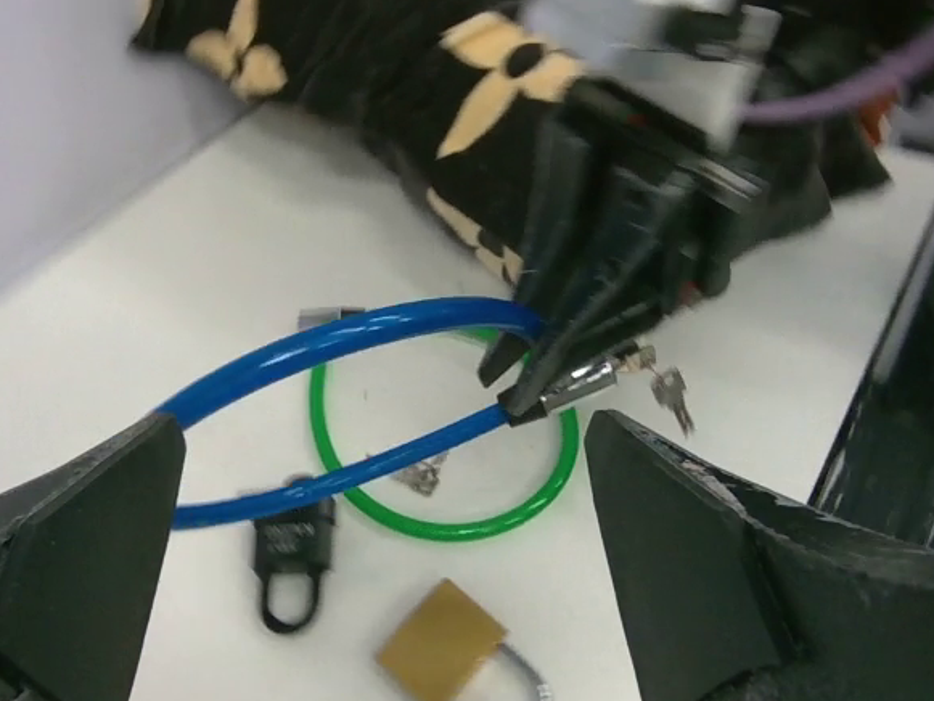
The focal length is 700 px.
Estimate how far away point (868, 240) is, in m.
0.594
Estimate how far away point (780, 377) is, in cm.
51.9
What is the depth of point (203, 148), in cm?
82.5
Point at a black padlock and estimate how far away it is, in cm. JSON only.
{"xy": [294, 534], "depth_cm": 46.2}
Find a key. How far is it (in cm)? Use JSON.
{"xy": [669, 401], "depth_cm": 50.9}
